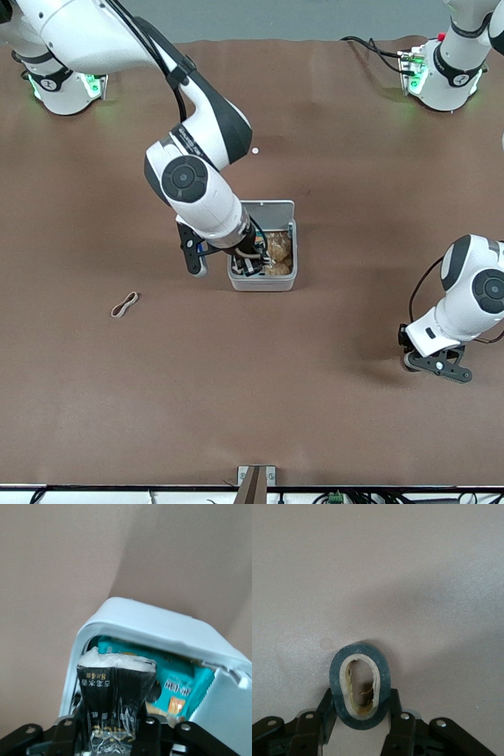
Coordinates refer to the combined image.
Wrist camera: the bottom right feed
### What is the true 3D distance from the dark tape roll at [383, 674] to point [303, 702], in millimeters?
Somewhere around 68 mm.

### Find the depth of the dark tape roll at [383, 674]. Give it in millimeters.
Somewhere near 141 mm.

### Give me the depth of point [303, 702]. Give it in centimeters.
About 15.5 cm from the camera.

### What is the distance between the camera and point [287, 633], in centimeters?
Looks like 15.6 cm.

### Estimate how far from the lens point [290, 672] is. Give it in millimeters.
Approximately 155 mm.

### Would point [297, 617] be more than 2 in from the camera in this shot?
Yes.

